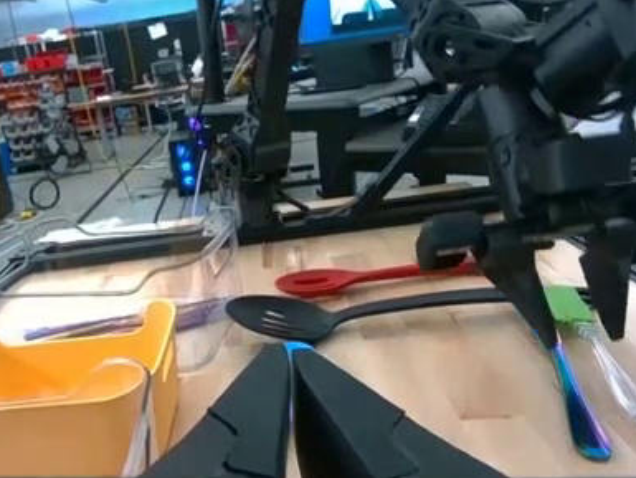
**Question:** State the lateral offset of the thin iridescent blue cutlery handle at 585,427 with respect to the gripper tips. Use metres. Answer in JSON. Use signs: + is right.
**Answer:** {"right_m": 0.206}

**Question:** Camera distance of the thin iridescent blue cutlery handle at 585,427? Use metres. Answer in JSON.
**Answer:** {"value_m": 0.331}

